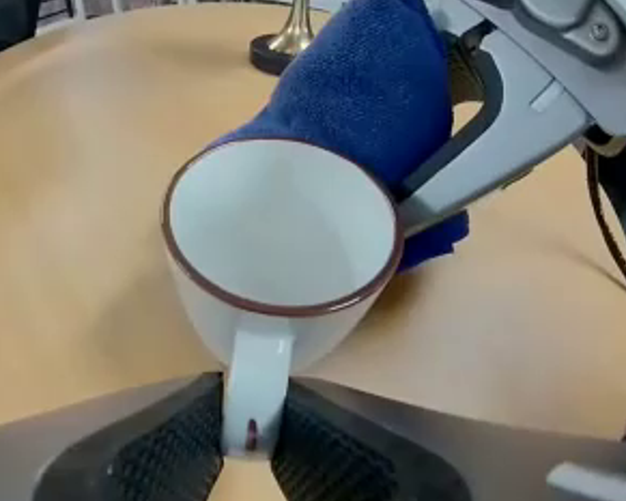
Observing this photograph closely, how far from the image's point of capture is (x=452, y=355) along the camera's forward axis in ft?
0.610

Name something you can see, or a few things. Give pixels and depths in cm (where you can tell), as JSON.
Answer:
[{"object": "cloth", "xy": [362, 89], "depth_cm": 11.8}, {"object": "white mug", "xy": [276, 248]}]

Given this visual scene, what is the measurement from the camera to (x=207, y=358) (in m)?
0.158

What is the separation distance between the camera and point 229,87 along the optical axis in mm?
339

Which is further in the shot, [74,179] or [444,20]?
[74,179]

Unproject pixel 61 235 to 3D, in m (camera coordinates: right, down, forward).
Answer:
(-0.171, -0.008, 0.180)

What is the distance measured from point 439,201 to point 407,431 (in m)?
0.087

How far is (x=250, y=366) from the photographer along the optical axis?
99 millimetres

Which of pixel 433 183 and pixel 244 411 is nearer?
pixel 244 411

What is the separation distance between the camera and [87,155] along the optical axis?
23.1 cm

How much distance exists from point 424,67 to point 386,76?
0.016m

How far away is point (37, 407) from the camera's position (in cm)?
11.8

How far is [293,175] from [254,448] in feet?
0.324

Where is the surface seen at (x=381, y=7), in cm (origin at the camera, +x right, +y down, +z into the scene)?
(3.0, -8.9, 10.4)

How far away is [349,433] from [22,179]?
0.299 metres

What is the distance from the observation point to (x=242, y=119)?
0.978 feet

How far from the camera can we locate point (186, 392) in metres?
0.091
